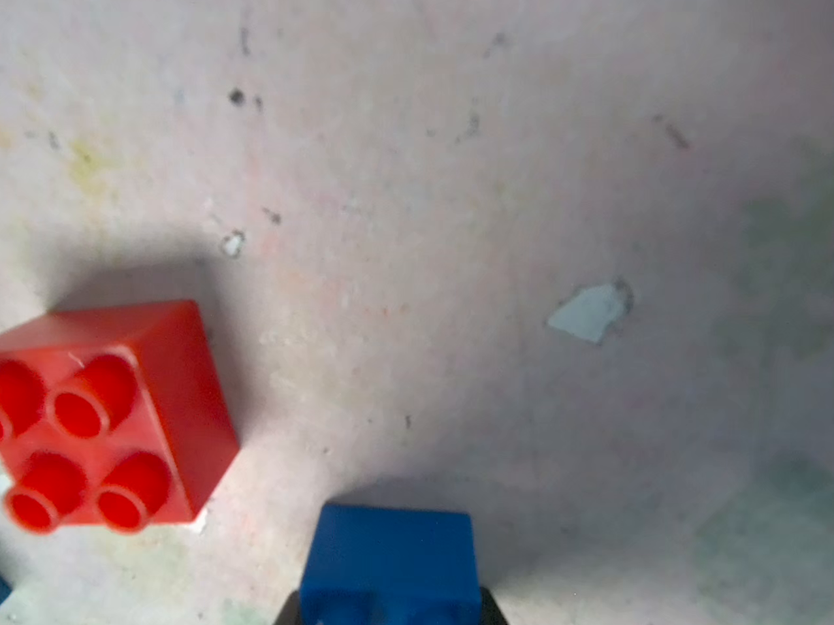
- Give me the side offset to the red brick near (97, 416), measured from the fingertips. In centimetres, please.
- Looks like 4.5 cm left.
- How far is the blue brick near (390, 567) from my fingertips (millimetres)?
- I'd put it at 20 mm.
